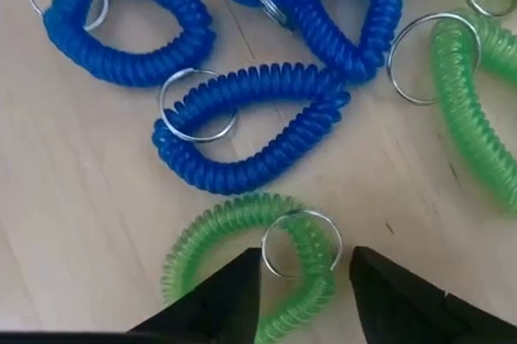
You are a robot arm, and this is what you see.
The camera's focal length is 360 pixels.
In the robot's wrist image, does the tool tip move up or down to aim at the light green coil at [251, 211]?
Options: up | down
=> up
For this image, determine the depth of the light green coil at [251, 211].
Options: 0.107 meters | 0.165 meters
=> 0.107 meters
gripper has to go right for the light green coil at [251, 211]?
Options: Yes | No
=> No
